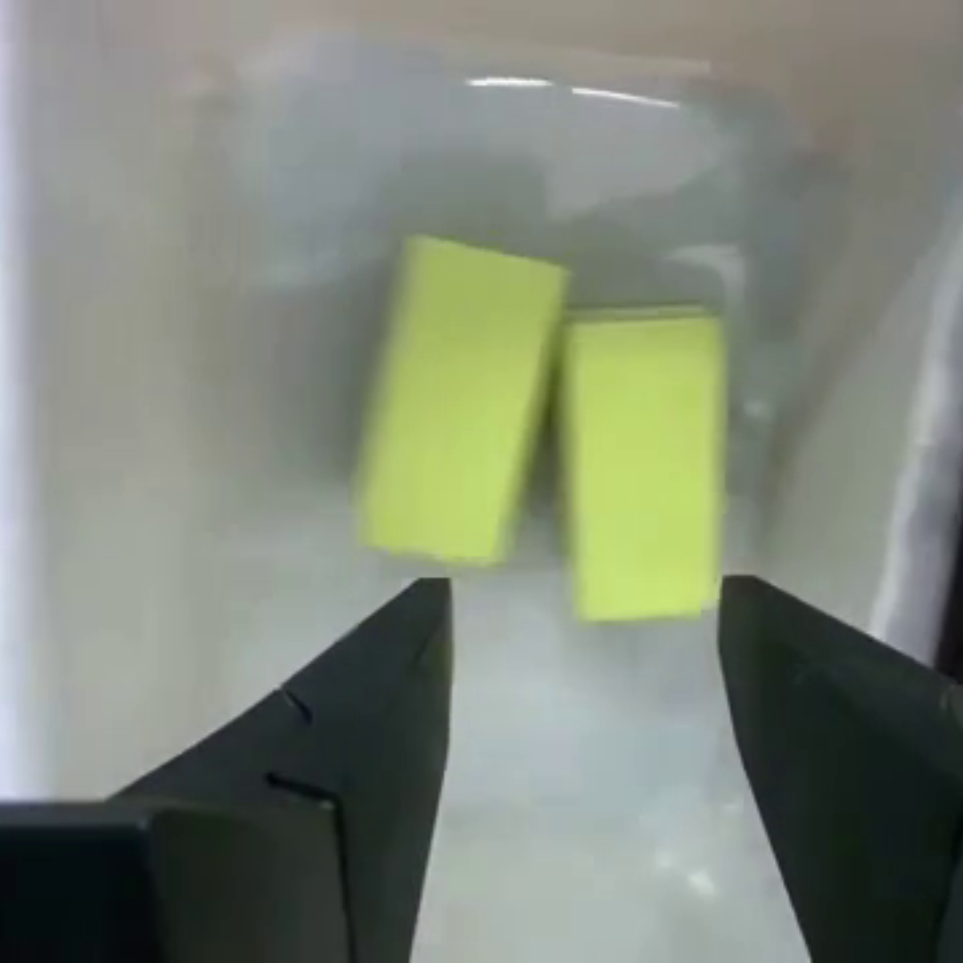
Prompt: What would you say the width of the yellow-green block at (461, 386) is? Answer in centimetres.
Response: 3.2 centimetres

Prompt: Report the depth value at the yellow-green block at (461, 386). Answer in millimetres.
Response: 167 millimetres

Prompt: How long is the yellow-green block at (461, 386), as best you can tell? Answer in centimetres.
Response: 6.0 centimetres

